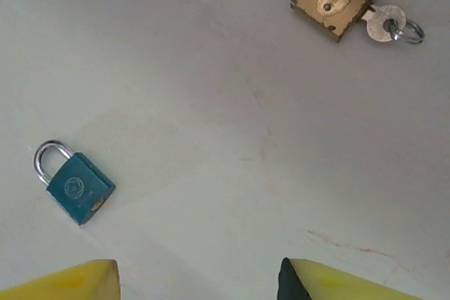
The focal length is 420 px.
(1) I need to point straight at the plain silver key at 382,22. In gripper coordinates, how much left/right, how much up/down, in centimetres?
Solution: 7.4 cm right, 3.4 cm up
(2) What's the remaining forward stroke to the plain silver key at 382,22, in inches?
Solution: ~4.1 in
